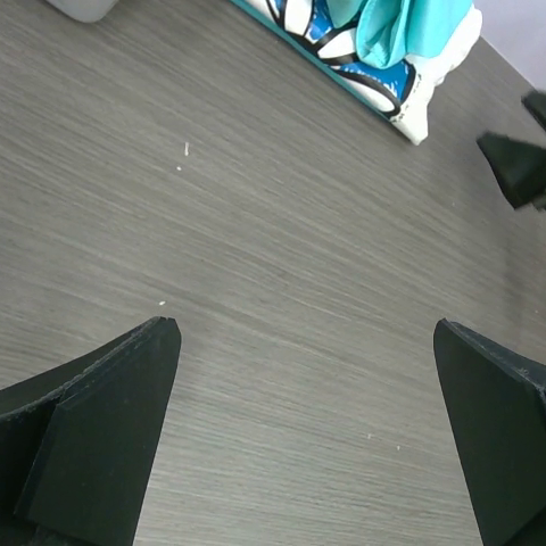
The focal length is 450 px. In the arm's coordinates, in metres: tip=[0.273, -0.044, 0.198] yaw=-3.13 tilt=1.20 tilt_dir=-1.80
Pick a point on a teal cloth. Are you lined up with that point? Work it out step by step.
Teal cloth: at (397, 29)
Going straight down, the gripper lands at: (164, 362)
Gap right in the image ≈ 0.146 m
Gap up in the image ≈ 0.274 m
Image right, in the arm's axes = (cos(yaw), sin(yaw)) = (cos(-3.13), sin(-3.13)) = (-1.000, -0.012)
Image up, in the arm's axes = (-sin(yaw), cos(yaw)) = (0.012, -1.000)
Move = gap right × image right + gap up × image up = 0.146 × (-1.000, -0.012) + 0.274 × (0.012, -1.000) = (-0.143, -0.276) m
New position = tip + move = (0.273, -0.044) + (-0.143, -0.276) = (0.130, -0.320) m
Distance to move = √((-0.143)² + (-0.276)²) = 0.311 m
Lined up (within 0.02 m)? 0.311 ≥ 0.02, so no
